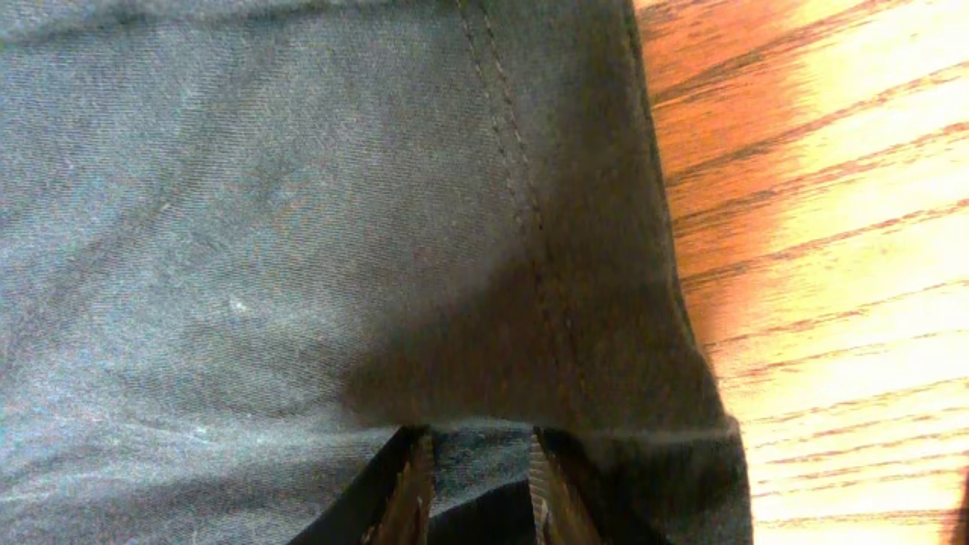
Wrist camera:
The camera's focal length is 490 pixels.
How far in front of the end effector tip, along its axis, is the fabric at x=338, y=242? 0.3 inches
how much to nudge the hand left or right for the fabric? 1.0 inches left
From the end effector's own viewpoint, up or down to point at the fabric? up
